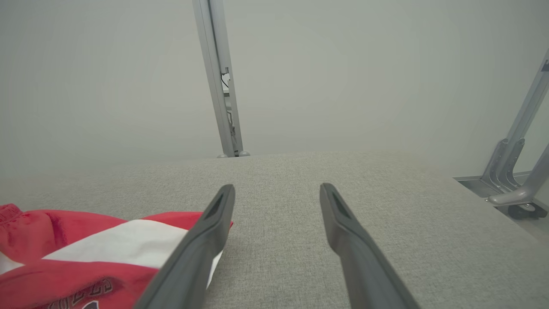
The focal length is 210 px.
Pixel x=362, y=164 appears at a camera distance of 0.363m.
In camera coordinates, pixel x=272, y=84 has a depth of 0.626m.
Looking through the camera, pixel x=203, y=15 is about 0.531m away.
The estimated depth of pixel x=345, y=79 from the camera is 0.623m.
